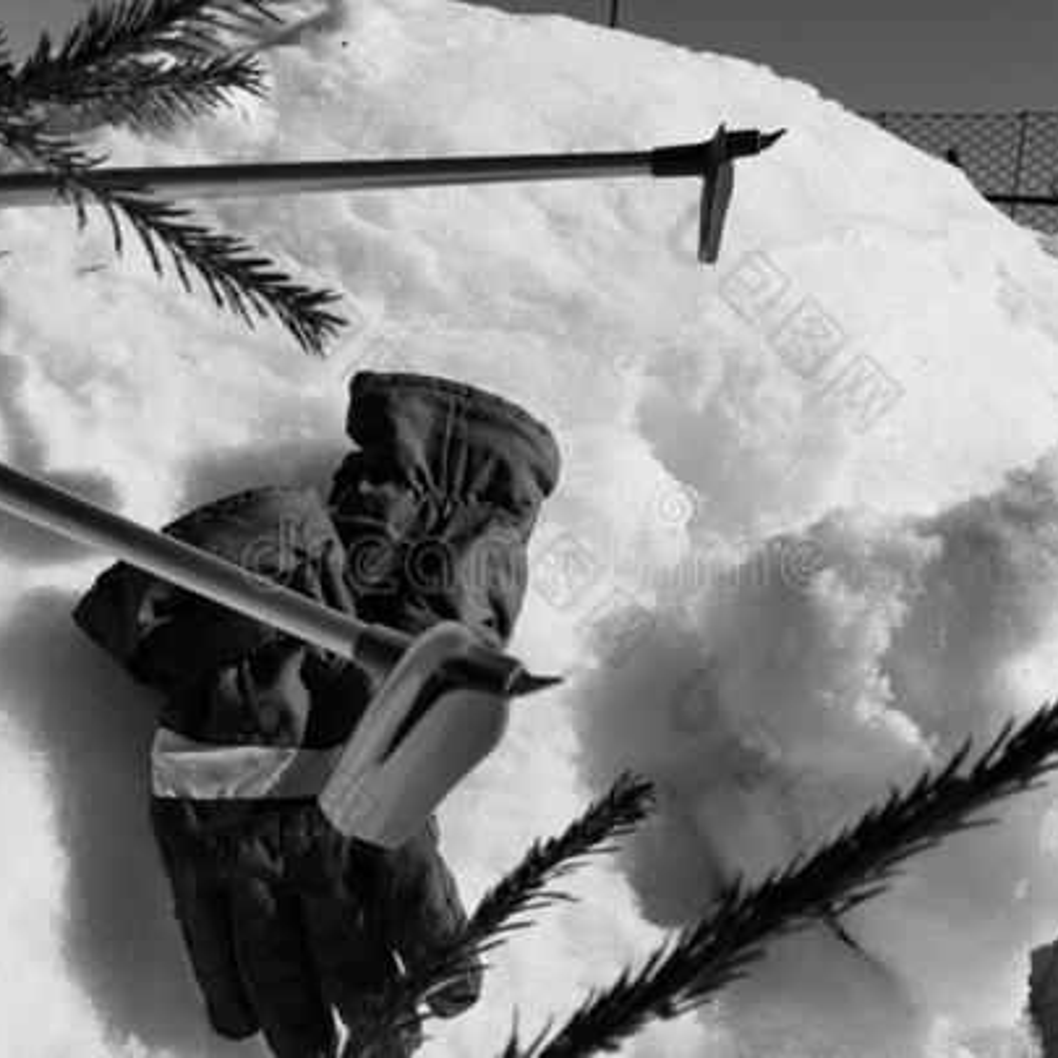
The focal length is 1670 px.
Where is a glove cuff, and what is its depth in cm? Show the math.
Location: (448, 442)
Edges: (348, 416), (560, 474)
Size in pixels = √((560 - 348)² + (474 - 416)²) = 220 px
Physical size ≈ 10.0 cm
Depth = focal length × physical size / size in pixels = 1670 × 10.0 / 220 = 75.9 cm
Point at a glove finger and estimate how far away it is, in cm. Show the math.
Location: (205, 928)
Edges: (160, 803), (241, 1038)
Size in pixels = √((241 - 160)² + (1038 - 803)²) = 249 px
Physical size ≈ 9.3 cm
Depth = focal length × physical size / size in pixels = 1670 × 9.3 / 249 = 62.4 cm
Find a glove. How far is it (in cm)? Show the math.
Location: (440, 549)
Edges: (434, 1009), (440, 382)
Size in pixels = √((440 - 434)² + (1009 - 382)²) = 627 px
Physical size ≈ 27.8 cm
Depth = focal length × physical size / size in pixels = 1670 × 27.8 / 627 = 74.0 cm
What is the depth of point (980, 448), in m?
0.896
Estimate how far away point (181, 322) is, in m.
0.837
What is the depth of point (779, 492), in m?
0.832
